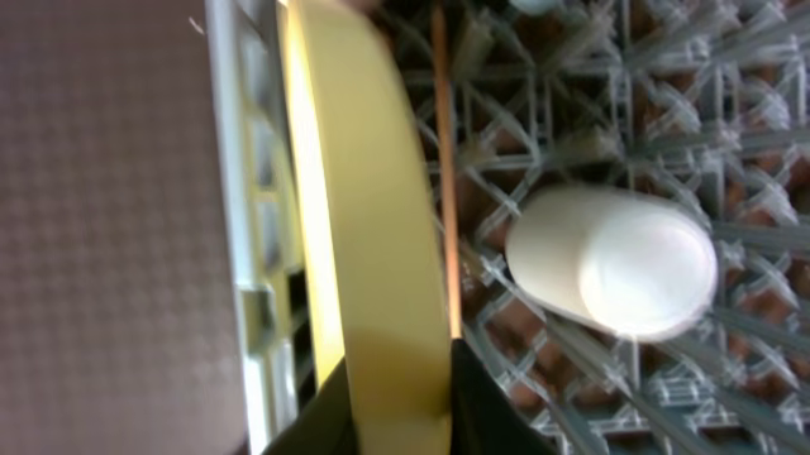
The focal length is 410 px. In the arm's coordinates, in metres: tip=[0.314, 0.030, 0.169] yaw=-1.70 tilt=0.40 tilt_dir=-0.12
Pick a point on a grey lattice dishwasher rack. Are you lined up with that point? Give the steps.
Grey lattice dishwasher rack: at (634, 95)
Spot straight below the gripper: (400, 376)
Gap right in the picture ≈ 0.143 m
Gap up in the picture ≈ 0.111 m
Picture right, in the arm's axes = (cos(yaw), sin(yaw)) = (cos(-1.70), sin(-1.70)) = (-0.129, -0.992)
Picture up, in the arm's axes = (-sin(yaw), cos(yaw)) = (0.992, -0.129)
Move = gap right * picture right + gap up * picture up = 0.143 * (-0.129, -0.992) + 0.111 * (0.992, -0.129) = (0.092, -0.156) m
Target = tip + move = (0.314, 0.030) + (0.092, -0.156) = (0.406, -0.126) m
Distance to move = sqrt(0.092^2 + (-0.156)^2) = 0.181 m
Lined up (within 0.02 m)? 0.181 >= 0.02, so no
